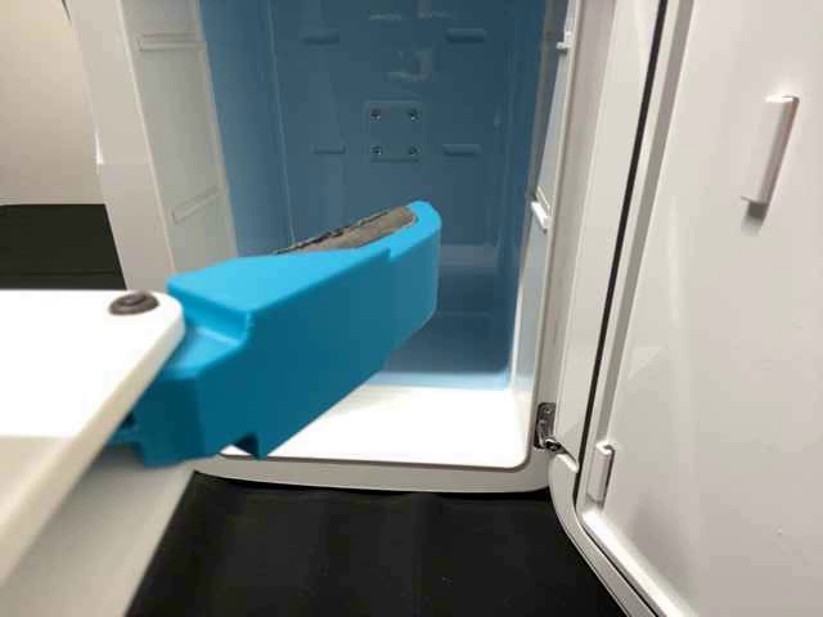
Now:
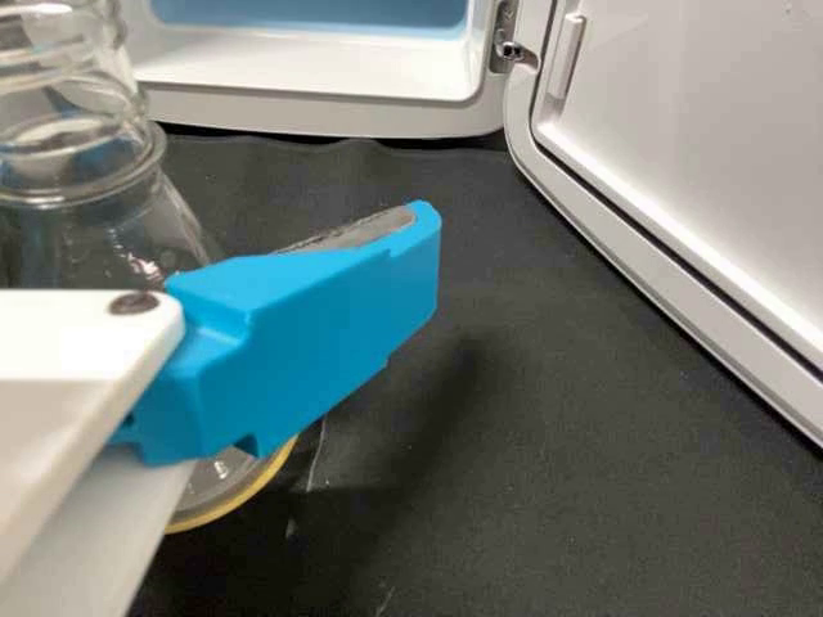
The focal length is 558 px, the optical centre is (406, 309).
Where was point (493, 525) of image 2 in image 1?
out of view
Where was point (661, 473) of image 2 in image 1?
out of view
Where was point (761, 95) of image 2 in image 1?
[766, 587]
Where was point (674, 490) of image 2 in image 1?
out of view
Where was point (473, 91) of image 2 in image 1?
[522, 461]
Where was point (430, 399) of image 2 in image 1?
out of view
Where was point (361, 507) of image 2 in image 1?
out of view
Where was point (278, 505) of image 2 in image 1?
out of view
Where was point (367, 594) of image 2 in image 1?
out of view
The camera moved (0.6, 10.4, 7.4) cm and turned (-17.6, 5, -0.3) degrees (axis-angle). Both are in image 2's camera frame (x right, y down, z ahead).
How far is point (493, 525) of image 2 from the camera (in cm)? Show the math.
Same point in image 1: out of view, so can't triangulate
Estimated depth ≈ 17.4 cm
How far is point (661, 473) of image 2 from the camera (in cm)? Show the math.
Same point in image 1: out of view, so can't triangulate
Estimated depth ≈ 18.9 cm
